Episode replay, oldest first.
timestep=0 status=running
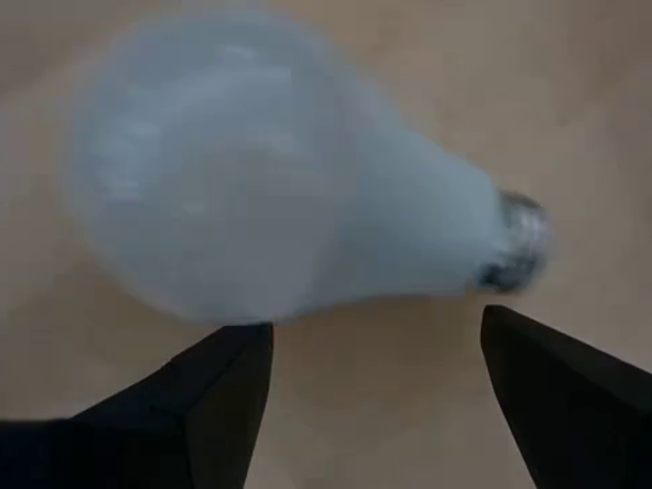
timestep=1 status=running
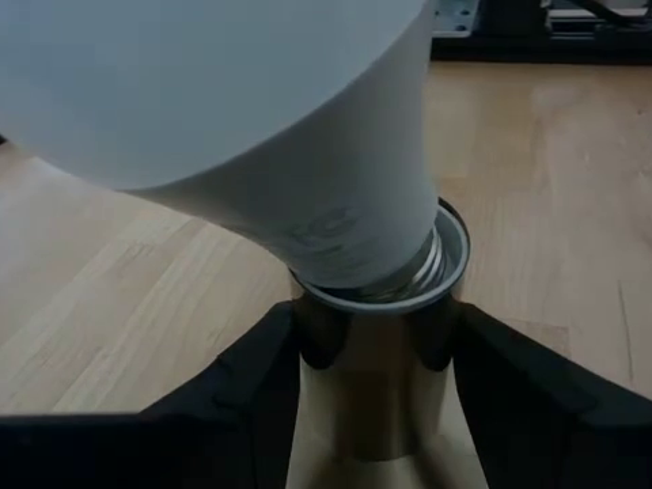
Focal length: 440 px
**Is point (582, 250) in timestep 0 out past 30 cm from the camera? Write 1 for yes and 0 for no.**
0

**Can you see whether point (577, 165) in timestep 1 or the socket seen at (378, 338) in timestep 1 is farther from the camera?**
Point (577, 165) in timestep 1

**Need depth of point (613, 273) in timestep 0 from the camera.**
Approx. 14.4 cm

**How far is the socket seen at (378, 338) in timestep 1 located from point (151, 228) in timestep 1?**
Approx. 20.1 cm

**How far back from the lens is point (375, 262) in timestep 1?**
Approx. 7.3 cm

